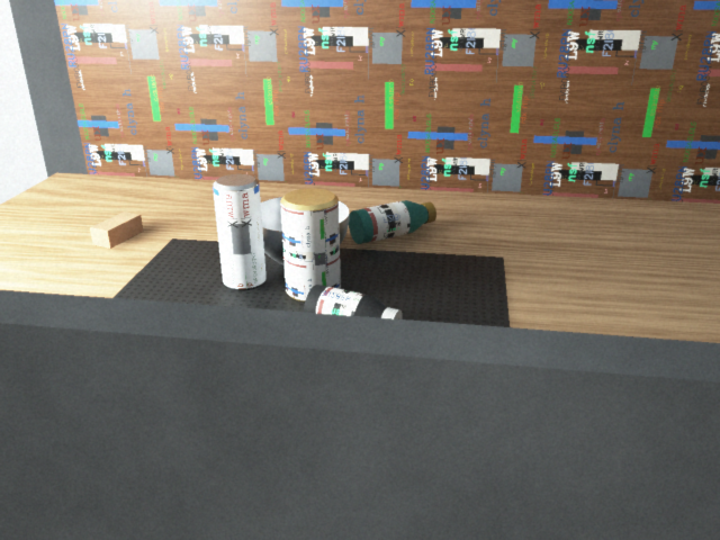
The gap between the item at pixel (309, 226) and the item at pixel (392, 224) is 10.6 cm.
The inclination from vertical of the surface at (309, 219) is 0°.
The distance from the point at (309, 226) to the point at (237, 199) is 9.2 cm.
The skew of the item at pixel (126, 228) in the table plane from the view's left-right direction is 65°.
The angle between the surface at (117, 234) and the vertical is 1°.
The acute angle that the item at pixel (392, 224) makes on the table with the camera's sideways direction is 28°.
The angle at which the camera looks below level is 26°.
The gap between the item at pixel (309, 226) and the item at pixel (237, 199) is 3.1 cm.
